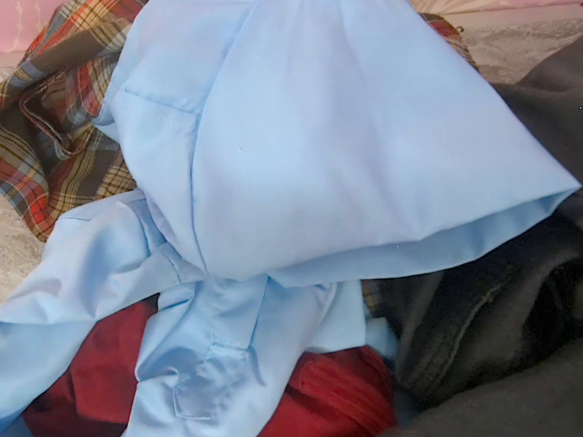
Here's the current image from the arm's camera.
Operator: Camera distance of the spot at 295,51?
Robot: 0.219 metres
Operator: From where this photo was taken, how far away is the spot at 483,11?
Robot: 0.494 metres
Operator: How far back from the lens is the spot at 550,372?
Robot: 0.237 metres
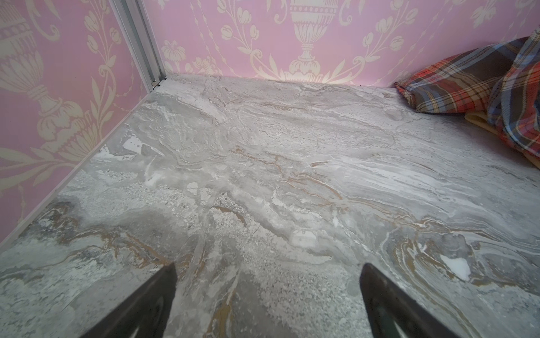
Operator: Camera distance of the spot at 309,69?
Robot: 0.400 metres
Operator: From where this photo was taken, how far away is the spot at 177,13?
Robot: 0.352 metres
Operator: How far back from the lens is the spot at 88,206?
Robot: 0.185 metres
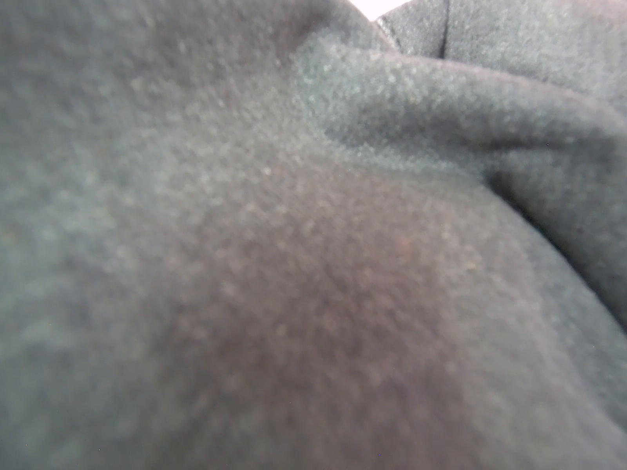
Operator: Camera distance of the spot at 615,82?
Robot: 0.061 metres
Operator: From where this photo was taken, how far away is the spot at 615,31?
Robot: 0.062 metres
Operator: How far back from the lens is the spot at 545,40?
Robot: 0.063 metres
